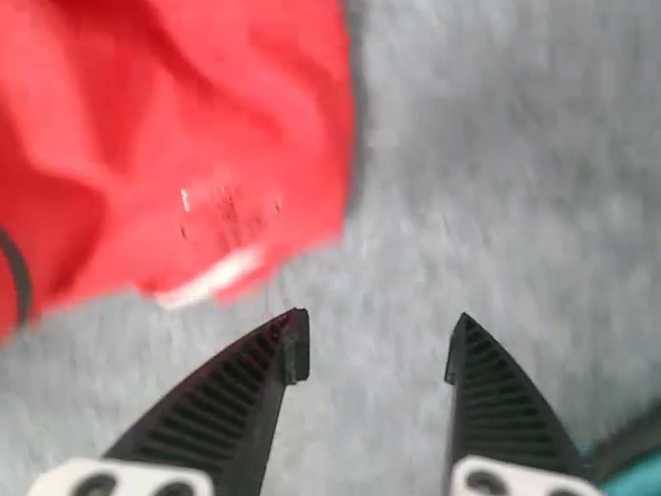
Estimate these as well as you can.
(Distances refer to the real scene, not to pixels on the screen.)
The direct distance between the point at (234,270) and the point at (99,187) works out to 53 mm.
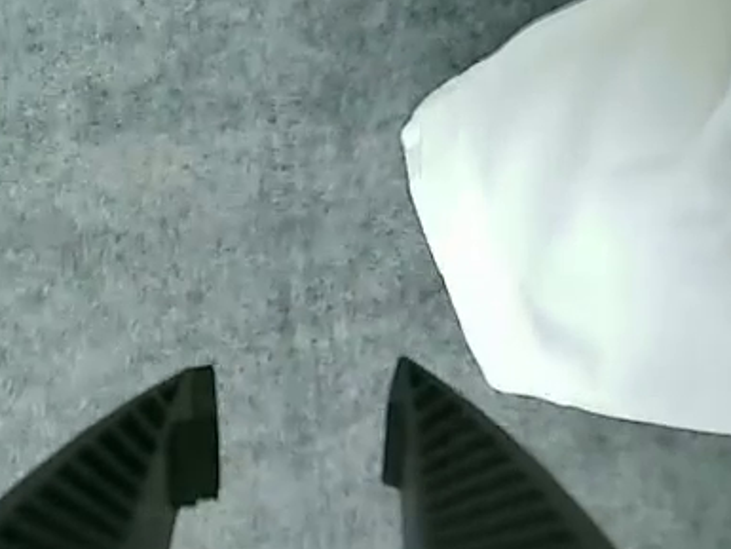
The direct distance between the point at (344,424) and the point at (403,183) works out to 75 mm.
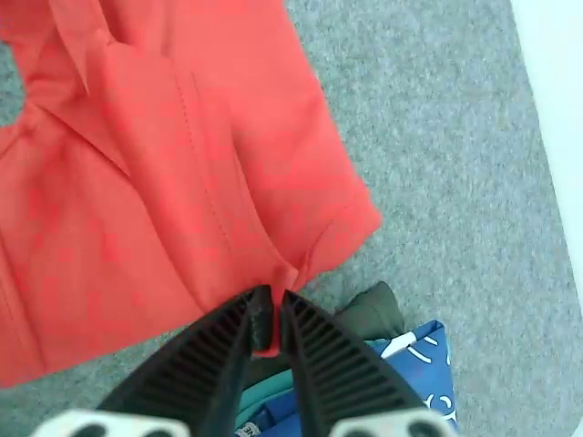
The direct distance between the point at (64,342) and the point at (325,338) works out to 149 mm.
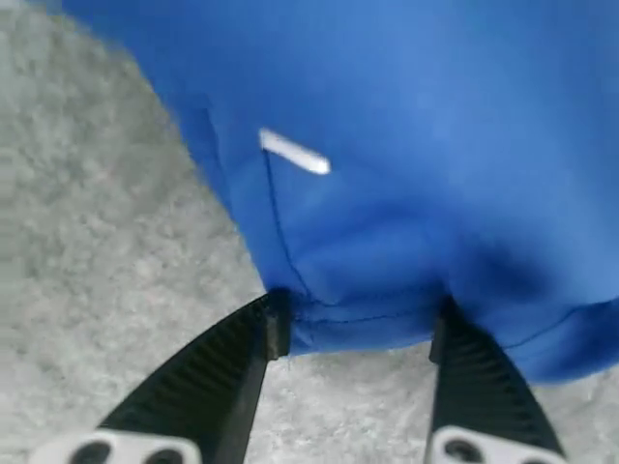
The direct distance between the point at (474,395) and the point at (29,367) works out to 136 mm.
